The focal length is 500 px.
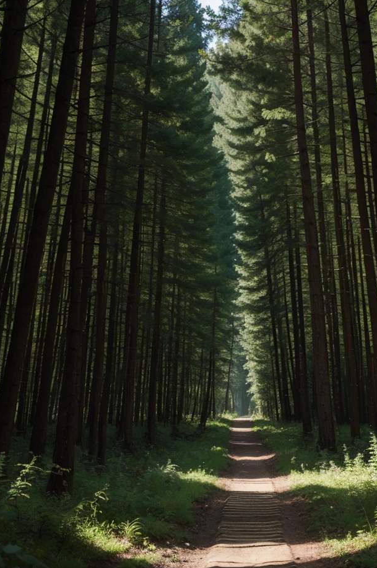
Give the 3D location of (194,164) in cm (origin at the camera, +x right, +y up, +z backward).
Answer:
(23, 437, -1836)

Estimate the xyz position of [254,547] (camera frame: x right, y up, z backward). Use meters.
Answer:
(0.96, -3.86, -7.48)

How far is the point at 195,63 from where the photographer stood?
17.9m

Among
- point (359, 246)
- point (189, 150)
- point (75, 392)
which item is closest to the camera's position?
point (75, 392)

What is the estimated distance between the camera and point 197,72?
23153mm

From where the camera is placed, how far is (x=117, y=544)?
22.2 ft

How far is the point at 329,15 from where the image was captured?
16.1 metres

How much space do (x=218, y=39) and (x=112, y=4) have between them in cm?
392

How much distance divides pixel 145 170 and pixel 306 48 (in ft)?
24.8

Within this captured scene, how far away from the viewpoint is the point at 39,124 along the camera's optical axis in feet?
52.4

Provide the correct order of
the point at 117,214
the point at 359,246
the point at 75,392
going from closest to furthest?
the point at 75,392 < the point at 117,214 < the point at 359,246

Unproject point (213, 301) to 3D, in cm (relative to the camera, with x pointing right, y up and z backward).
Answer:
(156, -112, -3183)

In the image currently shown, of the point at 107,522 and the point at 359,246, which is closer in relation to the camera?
the point at 107,522

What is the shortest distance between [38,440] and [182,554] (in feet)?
15.5

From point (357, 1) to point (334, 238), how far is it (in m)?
19.1

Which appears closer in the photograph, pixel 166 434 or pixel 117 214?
pixel 117 214

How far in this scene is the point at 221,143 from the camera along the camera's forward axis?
3843cm

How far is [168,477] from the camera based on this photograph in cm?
1209

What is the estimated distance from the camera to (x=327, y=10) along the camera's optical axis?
52.2ft

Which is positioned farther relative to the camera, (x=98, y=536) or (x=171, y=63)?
(x=171, y=63)

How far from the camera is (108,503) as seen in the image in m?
8.31

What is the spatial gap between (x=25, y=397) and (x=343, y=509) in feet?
39.4

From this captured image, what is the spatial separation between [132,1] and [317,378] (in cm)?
1230
